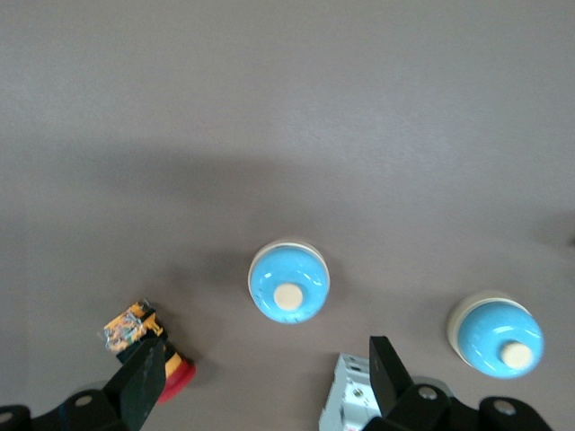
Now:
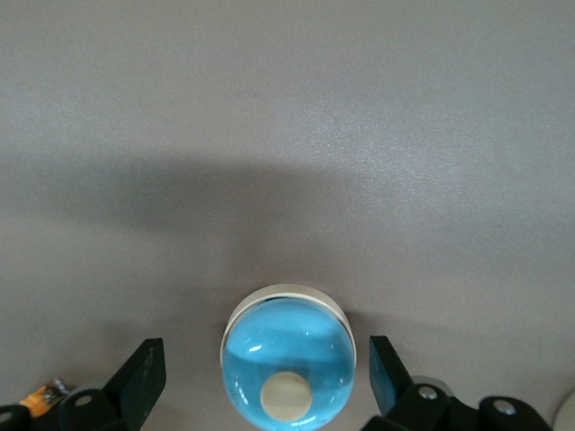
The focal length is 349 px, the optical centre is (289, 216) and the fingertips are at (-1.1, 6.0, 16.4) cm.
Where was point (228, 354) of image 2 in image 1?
[254, 276]
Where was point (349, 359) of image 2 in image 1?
[325, 279]
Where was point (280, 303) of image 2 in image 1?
[284, 248]
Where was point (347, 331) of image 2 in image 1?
[325, 266]
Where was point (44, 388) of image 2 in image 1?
[138, 303]
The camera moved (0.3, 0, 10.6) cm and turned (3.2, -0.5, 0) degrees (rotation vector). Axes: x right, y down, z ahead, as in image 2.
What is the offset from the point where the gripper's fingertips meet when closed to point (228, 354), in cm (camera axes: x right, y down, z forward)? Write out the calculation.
Same point in image 1: (254, 276)
Lens distortion: small
Corrected for the turn = (254, 276) rotated by (-3.2, 0.5, 0) degrees = (257, 296)
Parallax in y = 296 - 354 = -58 px
Pixels from centre = 296 - 216 = 80 px
Depth = (focal length × move down - pixels from centre × move ahead) / parallax = (349 × 0 - 80 × 10.6) / (-58) = (0 - 848) / (-58) = -848 / (-58) = 14.6 cm
Right of the camera = (x - centre x) × depth / focal length = (228 - 289) × 14.6 / 349 = -2.6 cm
Down from the camera = (y - centre y) × depth / focal length = (354 - 216) × 14.6 / 349 = 5.8 cm
Offset = (right, down, depth) - fingertips = (-2.6, 5.8, 14.6) - (-1.1, 6.0, 16.4) = (-1.5, -0.2, -1.8) cm
Between the fingers? yes
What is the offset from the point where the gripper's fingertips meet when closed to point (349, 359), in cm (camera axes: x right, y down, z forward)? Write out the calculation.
Same point in image 1: (325, 279)
Lens distortion: small
Corrected for the turn = (325, 279) rotated by (-3.2, 0.5, 0) degrees = (329, 299)
Parallax in y = 299 - 359 = -60 px
Pixels from centre = 299 - 216 = 83 px
Depth = (focal length × move down - pixels from centre × move ahead) / parallax = (349 × 0 - 83 × 10.6) / (-60) = (0 - 879.8) / (-60) = -879.8 / (-60) = 14.7 cm
Right of the camera = (x - centre x) × depth / focal length = (349 - 289) × 14.7 / 349 = 2.5 cm
Down from the camera = (y - centre y) × depth / focal length = (359 - 216) × 14.7 / 349 = 6.0 cm
Offset = (right, down, depth) - fingertips = (2.5, 6.0, 14.7) - (-1.1, 6.0, 16.4) = (3.6, 0.0, -1.7) cm
Between the fingers? maybe
